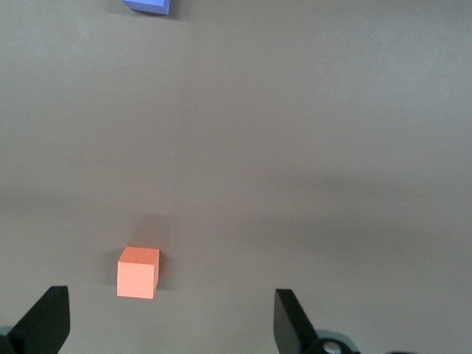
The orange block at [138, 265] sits 42.6 centimeters from the gripper's fingertips.
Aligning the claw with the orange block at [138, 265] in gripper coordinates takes 8.3 centimeters left and 14.5 centimeters down.
